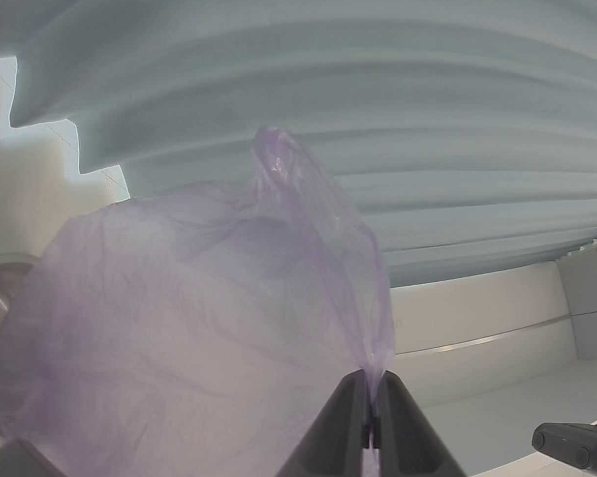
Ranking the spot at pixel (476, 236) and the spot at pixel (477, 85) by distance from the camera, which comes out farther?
the spot at pixel (476, 236)

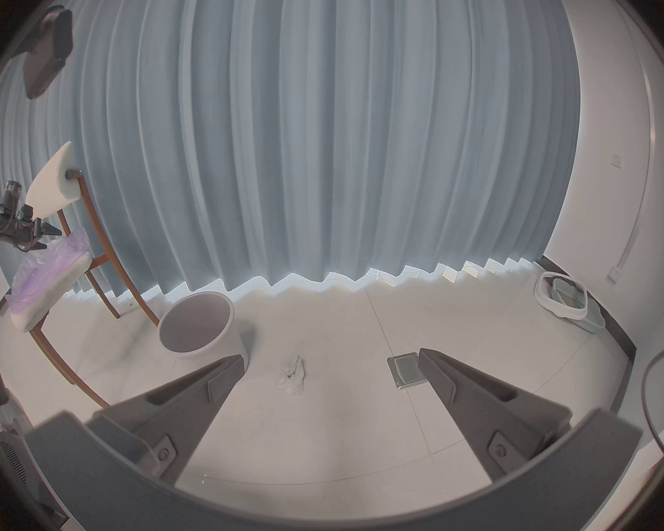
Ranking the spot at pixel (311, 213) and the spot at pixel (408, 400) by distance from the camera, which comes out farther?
the spot at pixel (311, 213)

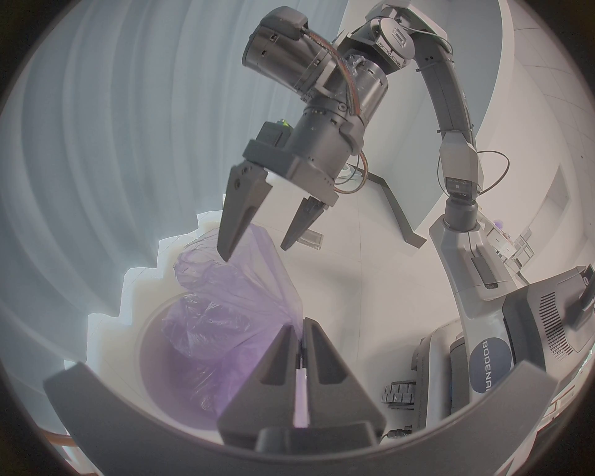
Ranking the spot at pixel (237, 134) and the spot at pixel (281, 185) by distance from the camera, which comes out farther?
the spot at pixel (281, 185)

